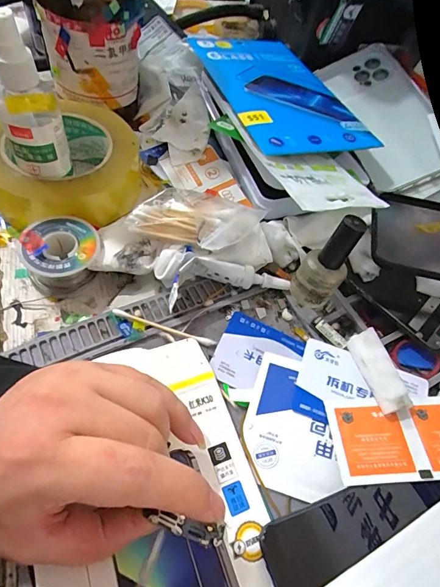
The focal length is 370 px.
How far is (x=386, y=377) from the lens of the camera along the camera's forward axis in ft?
0.79

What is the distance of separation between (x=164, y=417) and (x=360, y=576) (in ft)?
0.39

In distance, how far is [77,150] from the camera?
34.6 cm

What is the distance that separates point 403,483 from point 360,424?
0.124 feet

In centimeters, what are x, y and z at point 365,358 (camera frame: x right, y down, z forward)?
(9.8, 4.4, 24.8)

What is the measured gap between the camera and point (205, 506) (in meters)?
0.16

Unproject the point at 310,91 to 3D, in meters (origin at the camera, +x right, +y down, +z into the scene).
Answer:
(0.088, -0.195, 0.358)

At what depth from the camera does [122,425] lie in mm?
163

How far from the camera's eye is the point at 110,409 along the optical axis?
0.543 ft

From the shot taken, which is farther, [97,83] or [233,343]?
[97,83]

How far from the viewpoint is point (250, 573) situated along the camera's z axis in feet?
0.63

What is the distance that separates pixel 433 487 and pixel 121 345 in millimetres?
209

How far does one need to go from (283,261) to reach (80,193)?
0.537 ft

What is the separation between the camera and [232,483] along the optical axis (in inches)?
8.42

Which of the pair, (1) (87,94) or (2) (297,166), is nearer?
(2) (297,166)

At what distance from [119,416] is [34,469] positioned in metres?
0.04

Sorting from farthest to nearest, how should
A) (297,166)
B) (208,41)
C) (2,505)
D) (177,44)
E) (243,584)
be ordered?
(177,44), (208,41), (297,166), (243,584), (2,505)

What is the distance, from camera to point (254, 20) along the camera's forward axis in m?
0.53

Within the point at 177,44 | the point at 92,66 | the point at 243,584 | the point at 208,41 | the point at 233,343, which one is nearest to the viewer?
the point at 243,584

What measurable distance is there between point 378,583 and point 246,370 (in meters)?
0.13

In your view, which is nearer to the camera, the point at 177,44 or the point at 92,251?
the point at 92,251

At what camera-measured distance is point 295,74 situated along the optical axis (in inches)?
15.07

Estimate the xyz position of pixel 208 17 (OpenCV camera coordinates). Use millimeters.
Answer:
(-16, -370, 496)
